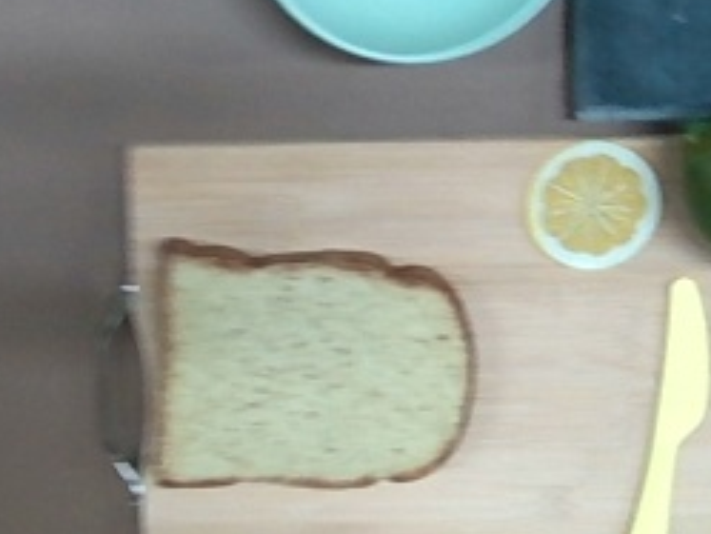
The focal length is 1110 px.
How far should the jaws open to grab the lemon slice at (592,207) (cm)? The real width of the lemon slice at (592,207) is roughly 5.8 centimeters.
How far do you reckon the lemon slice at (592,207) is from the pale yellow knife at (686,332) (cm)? A straight line from the lemon slice at (592,207) to the pale yellow knife at (686,332) would be 7.7 centimeters long.
